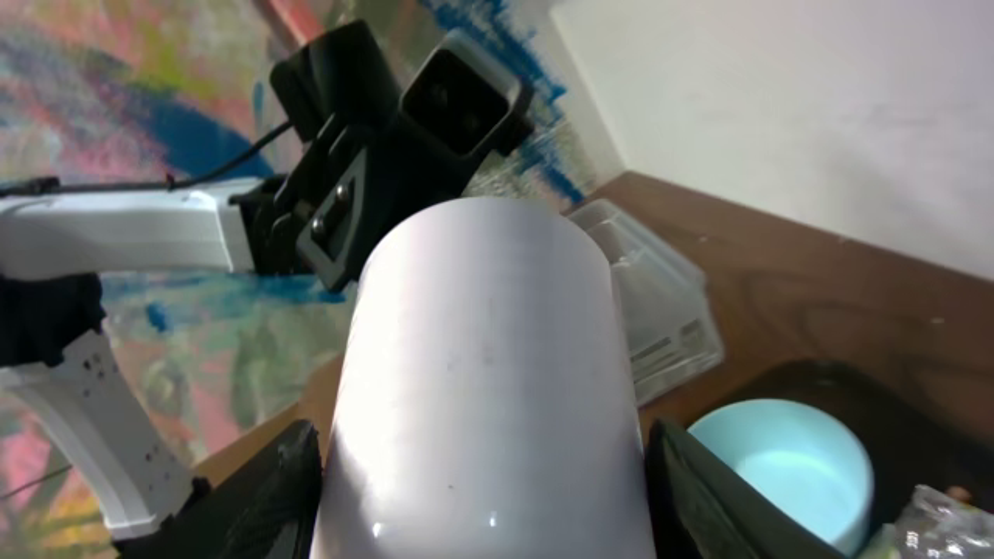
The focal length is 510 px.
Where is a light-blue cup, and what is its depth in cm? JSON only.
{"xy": [785, 444], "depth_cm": 36.3}
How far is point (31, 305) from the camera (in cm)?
37.5
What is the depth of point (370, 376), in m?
0.095
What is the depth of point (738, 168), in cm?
65.5
